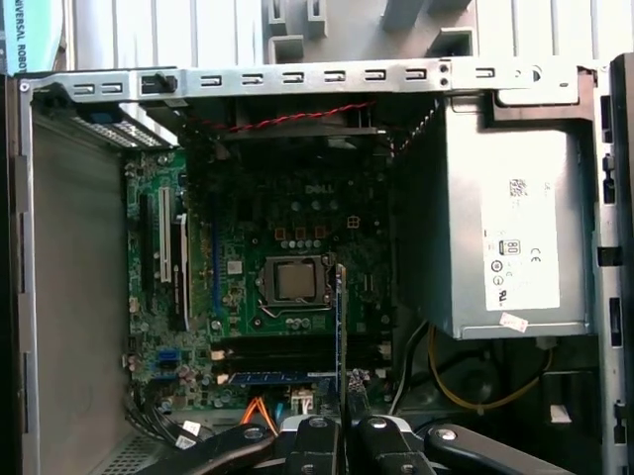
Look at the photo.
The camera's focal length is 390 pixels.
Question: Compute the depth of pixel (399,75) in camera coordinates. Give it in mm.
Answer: Roughly 210 millimeters

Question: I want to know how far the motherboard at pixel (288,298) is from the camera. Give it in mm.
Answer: Roughly 358 millimeters

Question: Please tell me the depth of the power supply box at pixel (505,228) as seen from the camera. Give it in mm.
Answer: Roughly 222 millimeters

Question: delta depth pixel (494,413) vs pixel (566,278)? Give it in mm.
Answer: Roughly 144 millimeters

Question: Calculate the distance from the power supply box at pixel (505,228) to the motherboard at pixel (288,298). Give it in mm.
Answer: Roughly 199 millimeters

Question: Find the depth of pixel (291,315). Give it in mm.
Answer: Roughly 363 millimeters

